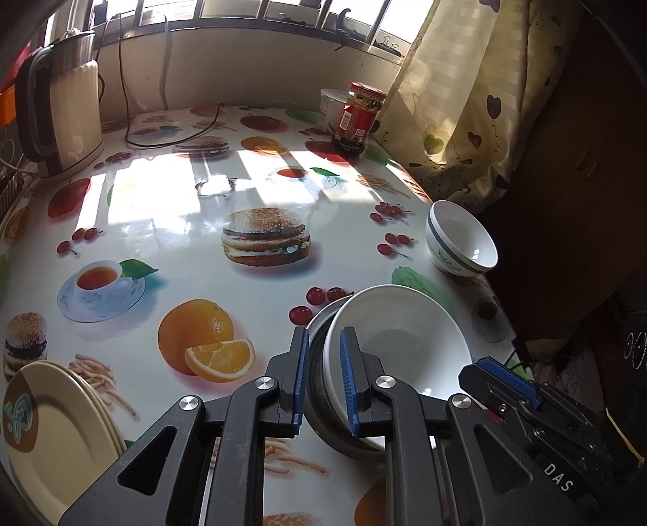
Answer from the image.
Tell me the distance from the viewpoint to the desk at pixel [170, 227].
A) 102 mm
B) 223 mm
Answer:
B
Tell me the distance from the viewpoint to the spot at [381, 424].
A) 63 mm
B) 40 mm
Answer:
A
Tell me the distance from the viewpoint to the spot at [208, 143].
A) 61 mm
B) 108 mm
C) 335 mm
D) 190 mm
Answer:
C
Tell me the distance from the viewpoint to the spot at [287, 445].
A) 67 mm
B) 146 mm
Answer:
B
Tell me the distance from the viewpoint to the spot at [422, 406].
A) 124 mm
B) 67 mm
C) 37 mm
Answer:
B
